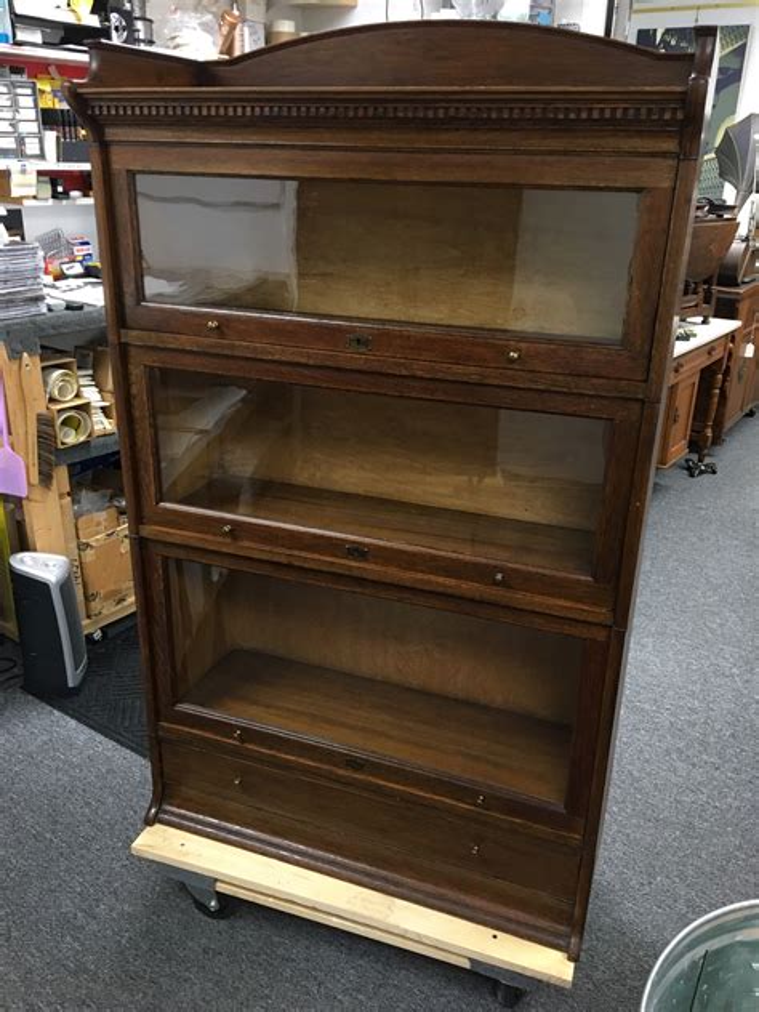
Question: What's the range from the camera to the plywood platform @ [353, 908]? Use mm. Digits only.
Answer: 2603

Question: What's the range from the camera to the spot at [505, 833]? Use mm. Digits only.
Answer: 2526

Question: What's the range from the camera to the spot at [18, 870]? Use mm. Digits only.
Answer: 2910

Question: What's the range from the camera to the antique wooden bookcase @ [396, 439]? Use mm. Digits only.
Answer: 2583

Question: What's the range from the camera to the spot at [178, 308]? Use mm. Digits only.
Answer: 2404

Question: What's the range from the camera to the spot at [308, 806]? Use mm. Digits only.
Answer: 2695

